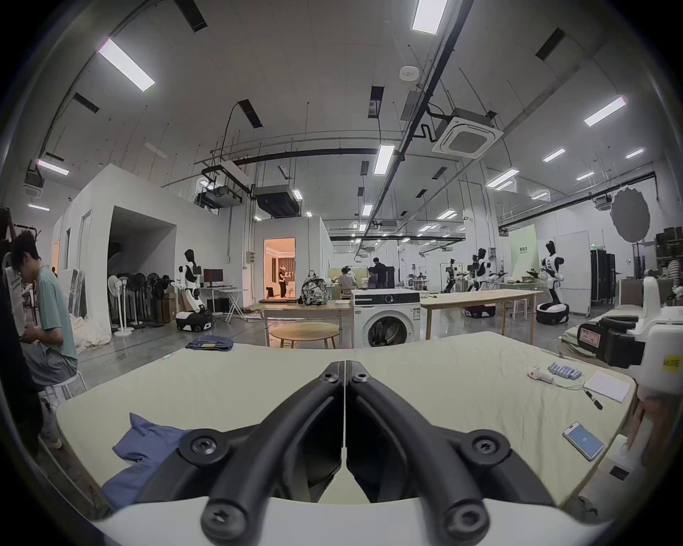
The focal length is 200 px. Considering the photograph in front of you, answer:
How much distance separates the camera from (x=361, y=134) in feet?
16.753

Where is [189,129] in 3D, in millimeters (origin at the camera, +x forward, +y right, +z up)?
(3760, -4415, 4203)

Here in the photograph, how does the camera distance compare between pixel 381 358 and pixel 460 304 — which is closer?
pixel 381 358

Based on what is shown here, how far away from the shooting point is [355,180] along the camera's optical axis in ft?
26.312

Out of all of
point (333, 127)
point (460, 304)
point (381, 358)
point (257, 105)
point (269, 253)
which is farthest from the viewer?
point (269, 253)

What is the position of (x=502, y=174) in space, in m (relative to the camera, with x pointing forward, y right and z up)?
(3.699, 4.123, 2.538)

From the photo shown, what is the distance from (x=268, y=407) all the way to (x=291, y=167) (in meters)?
8.048

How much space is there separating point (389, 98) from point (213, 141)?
5.310 meters

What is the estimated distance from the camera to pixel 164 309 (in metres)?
3.413

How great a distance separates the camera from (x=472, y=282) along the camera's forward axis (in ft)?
15.294

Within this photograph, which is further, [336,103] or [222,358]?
[336,103]

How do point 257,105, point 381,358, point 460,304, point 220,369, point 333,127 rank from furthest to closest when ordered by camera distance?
point 333,127 > point 257,105 > point 460,304 > point 381,358 > point 220,369

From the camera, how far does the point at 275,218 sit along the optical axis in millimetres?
6691

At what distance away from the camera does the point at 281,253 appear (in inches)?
268.49

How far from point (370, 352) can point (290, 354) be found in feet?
1.465

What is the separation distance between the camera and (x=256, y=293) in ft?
21.492

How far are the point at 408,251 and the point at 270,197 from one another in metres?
5.955

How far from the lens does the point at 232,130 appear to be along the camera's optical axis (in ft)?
14.554

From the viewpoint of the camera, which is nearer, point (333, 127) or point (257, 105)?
point (257, 105)

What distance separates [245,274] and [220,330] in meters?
2.963

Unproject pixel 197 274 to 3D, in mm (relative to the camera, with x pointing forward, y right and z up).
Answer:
(3267, -2760, -12)

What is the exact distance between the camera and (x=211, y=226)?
17.213 ft

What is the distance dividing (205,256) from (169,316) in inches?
82.06
